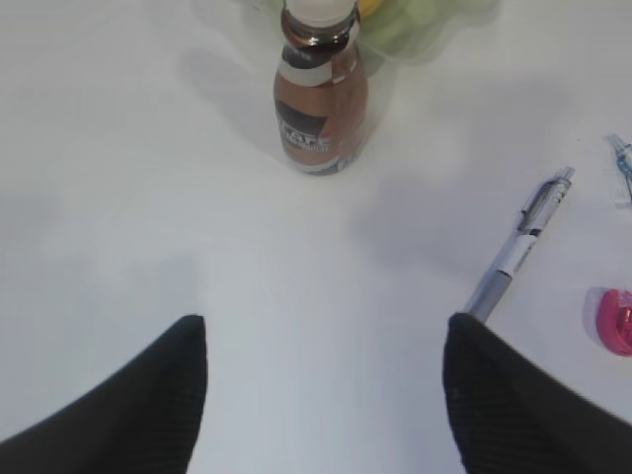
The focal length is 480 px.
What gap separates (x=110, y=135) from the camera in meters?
0.37

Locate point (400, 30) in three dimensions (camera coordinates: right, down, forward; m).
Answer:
(0.067, -0.152, 0.389)

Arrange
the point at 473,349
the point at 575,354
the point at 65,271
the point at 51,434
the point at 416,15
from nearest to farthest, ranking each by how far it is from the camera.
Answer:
the point at 51,434 → the point at 473,349 → the point at 575,354 → the point at 65,271 → the point at 416,15

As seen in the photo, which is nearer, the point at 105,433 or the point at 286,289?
the point at 105,433

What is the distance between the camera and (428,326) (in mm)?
324

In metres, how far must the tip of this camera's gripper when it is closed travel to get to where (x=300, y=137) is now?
0.20

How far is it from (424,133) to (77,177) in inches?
10.16

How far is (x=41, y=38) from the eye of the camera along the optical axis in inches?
15.50

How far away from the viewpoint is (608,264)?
0.33 meters

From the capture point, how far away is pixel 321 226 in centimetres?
34.5

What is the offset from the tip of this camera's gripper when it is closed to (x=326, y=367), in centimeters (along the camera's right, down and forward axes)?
(0.4, 6.4, 19.7)

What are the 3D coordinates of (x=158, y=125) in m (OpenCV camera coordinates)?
(-0.120, -0.072, 0.370)

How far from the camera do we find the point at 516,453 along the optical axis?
0.08 m

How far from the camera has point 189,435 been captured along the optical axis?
0.345 ft

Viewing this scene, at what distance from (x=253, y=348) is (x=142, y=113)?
197 mm

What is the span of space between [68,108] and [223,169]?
132 millimetres

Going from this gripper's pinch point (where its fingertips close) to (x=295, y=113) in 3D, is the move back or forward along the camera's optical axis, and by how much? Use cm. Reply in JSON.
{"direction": "forward", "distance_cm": 15.7}

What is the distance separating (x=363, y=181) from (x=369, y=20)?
0.14 meters

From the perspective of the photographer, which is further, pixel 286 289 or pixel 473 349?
pixel 286 289

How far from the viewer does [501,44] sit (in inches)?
15.19

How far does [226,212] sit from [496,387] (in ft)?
0.92

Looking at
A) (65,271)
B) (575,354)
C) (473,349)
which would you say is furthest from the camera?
(65,271)

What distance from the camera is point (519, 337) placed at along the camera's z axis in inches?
12.65

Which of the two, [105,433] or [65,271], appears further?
[65,271]

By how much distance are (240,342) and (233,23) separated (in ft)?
0.82

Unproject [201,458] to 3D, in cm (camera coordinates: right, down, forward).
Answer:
(-7.1, 14.8, 30.5)

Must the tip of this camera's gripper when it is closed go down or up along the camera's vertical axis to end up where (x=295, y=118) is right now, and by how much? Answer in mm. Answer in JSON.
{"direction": "up", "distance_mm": 91}
